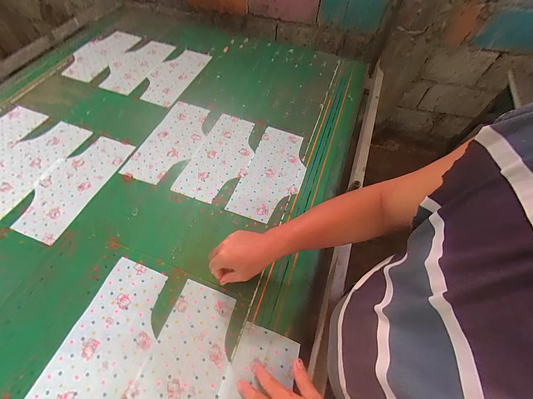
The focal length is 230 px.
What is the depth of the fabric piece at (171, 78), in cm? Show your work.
Edge pixels: (195, 51), (150, 102)
Physical span: about 25.4 cm
Apparent span = sqrt((195 - 150)^2 + (102 - 51)^2) = 68 px
Distance = focal length * physical span / apparent span = 230 * 25.4 / 68 = 85.9 cm
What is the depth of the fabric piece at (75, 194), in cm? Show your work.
Edge pixels: (111, 139), (26, 236)
Physical span: about 35.0 cm
Apparent span = sqrt((111 - 26)^2 + (236 - 139)^2) = 129 px
Distance = focal length * physical span / apparent span = 230 * 35.0 / 129 = 62.4 cm
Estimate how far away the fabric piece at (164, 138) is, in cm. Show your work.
Edge pixels: (202, 107), (141, 181)
Physical span: about 29.3 cm
Apparent span = sqrt((202 - 141)^2 + (181 - 107)^2) = 96 px
Distance = focal length * physical span / apparent span = 230 * 29.3 / 96 = 70.2 cm
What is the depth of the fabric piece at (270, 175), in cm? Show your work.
Edge pixels: (295, 134), (251, 219)
Physical span: about 27.3 cm
Apparent span = sqrt((295 - 251)^2 + (219 - 134)^2) = 96 px
Distance = focal length * physical span / apparent span = 230 * 27.3 / 96 = 65.4 cm
